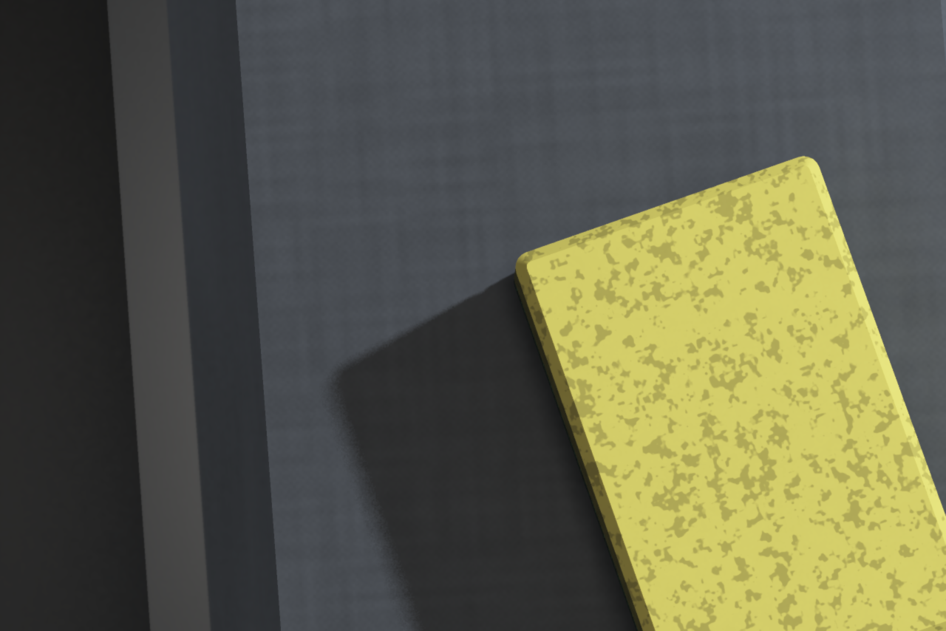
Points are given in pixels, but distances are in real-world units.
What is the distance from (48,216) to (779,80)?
141 millimetres

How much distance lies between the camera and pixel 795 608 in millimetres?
609

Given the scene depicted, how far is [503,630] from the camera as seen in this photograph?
63.8 centimetres

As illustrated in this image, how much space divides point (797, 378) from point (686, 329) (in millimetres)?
22

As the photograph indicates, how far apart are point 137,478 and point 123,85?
6.87 inches

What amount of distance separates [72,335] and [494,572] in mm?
91

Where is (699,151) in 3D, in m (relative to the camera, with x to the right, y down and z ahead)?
(0.043, -0.031, 0.646)

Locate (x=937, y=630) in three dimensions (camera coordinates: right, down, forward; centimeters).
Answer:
(8.3, 5.6, 60.9)

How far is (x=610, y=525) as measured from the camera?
2.005 feet

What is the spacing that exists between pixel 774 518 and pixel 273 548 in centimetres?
9.4

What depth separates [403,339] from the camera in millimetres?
643

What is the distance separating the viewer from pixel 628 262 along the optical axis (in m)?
0.61

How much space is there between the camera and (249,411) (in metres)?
0.59

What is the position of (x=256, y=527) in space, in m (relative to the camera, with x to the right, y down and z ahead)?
(-0.037, 0.036, 0.587)

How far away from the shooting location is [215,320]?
525mm

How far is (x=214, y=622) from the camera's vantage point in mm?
477

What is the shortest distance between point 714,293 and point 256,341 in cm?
8.5

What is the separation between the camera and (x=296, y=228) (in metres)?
0.64
